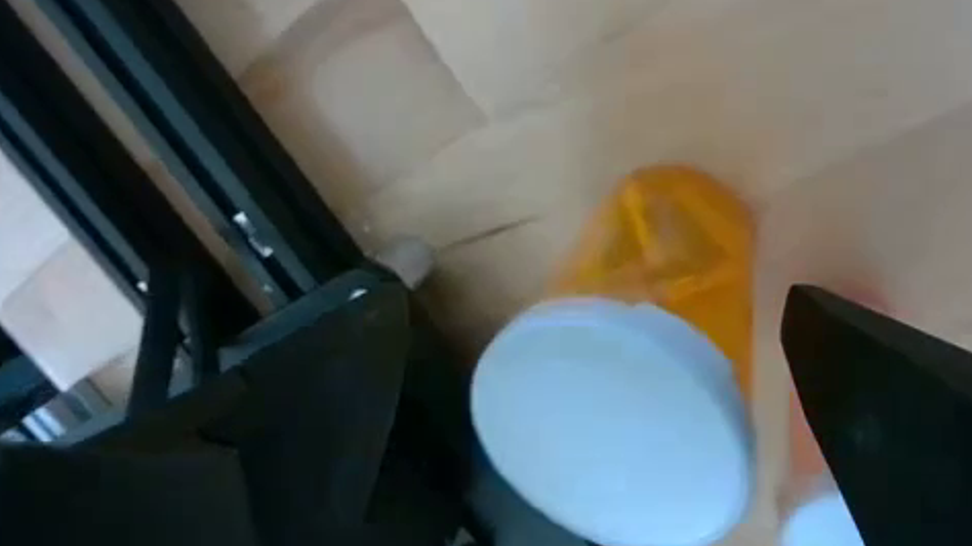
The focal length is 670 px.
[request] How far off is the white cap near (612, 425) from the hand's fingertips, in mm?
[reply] 17
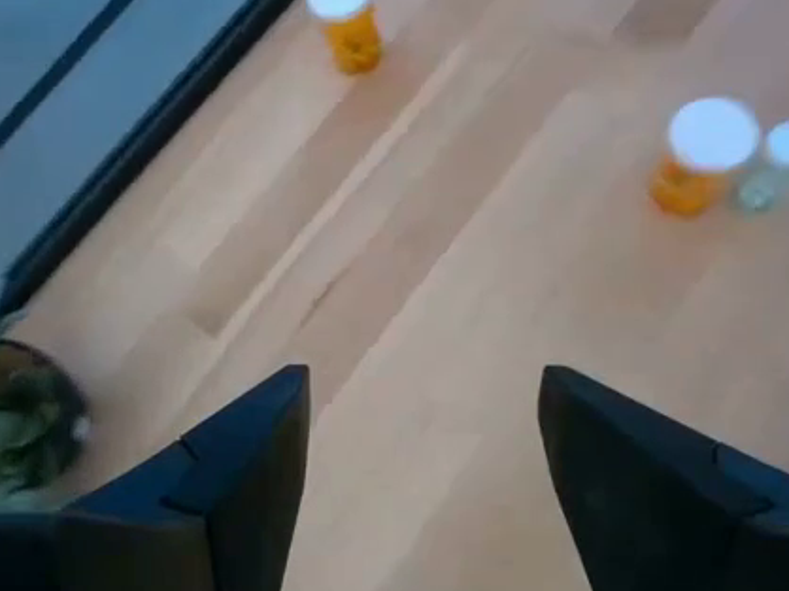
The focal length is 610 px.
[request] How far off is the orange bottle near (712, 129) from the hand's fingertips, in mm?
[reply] 312
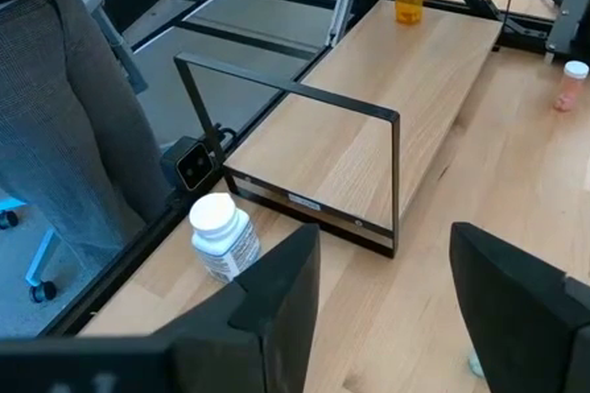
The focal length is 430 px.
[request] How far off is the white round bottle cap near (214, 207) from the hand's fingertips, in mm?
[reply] 290
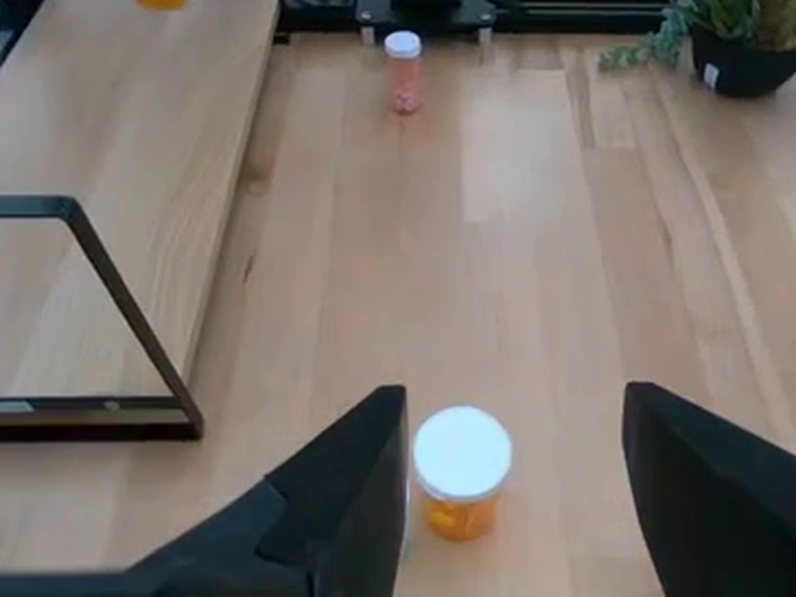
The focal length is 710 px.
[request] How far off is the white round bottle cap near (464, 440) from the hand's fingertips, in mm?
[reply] 224
